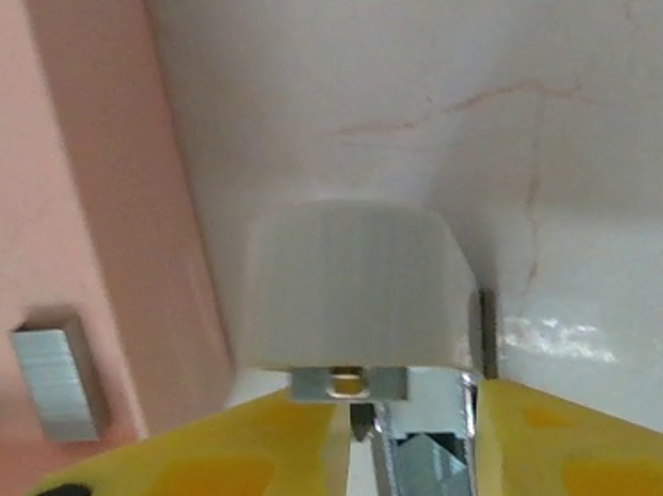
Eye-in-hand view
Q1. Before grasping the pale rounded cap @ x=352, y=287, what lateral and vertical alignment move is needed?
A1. Adjust 0.6 centimetres to the left and 3.3 centimetres up.

